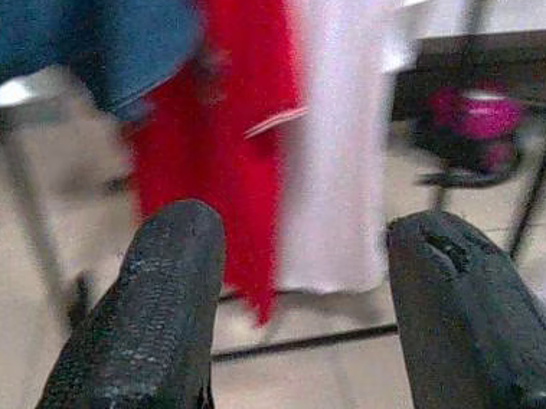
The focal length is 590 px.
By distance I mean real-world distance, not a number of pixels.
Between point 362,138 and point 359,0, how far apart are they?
19.1 centimetres

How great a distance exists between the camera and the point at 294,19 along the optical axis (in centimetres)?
69.9

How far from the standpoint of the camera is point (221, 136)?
77.3cm

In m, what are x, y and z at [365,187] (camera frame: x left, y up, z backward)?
(-0.134, 0.025, -0.852)

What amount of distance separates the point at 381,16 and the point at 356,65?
7.3cm

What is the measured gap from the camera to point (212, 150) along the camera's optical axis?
0.801 m

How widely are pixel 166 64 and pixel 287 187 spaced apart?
12.03 inches

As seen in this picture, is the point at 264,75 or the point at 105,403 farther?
the point at 264,75

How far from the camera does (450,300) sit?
0.072m

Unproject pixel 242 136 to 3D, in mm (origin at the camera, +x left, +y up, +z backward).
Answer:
(39, 90, -763)

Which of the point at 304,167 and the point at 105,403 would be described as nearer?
the point at 105,403

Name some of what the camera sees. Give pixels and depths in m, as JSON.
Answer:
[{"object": "white shirt", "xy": [349, 90], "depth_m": 0.777}, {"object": "red shirt", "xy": [205, 61], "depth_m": 0.724}]

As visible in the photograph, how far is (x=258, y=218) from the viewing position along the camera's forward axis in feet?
2.808

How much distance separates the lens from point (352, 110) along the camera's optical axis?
791mm

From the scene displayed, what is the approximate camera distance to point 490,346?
0.209 feet

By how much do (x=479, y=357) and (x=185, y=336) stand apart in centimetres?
3.2

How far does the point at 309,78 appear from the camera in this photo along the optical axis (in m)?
0.791
